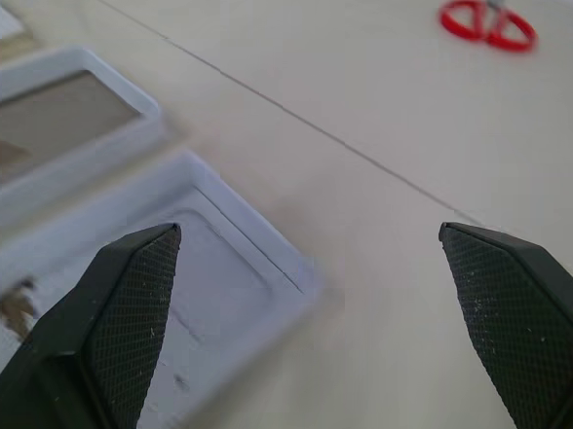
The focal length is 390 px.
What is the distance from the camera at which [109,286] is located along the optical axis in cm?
6.5

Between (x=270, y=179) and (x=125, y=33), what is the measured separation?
206 millimetres

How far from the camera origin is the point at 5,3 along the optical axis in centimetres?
33.9

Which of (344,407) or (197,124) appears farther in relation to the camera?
(197,124)

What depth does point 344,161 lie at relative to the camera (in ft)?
0.813

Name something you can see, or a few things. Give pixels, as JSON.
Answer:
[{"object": "lid", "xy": [205, 297]}]

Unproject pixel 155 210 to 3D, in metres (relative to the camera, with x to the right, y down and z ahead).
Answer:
(-0.074, -0.002, 0.215)

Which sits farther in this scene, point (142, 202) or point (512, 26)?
point (512, 26)

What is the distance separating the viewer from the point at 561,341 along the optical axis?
62 millimetres

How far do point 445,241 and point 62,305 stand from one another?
0.305 feet

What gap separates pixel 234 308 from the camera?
0.184m

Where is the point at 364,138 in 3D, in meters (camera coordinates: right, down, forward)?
(0.053, -0.052, 0.263)

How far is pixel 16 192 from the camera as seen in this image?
19.8cm

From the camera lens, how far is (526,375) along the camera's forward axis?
7.1 centimetres

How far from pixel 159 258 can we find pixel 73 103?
239 mm

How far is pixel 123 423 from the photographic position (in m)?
0.065

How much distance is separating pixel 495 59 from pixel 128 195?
0.337m

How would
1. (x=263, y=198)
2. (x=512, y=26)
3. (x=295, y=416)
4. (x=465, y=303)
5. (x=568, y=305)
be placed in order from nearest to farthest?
(x=568, y=305), (x=465, y=303), (x=295, y=416), (x=263, y=198), (x=512, y=26)
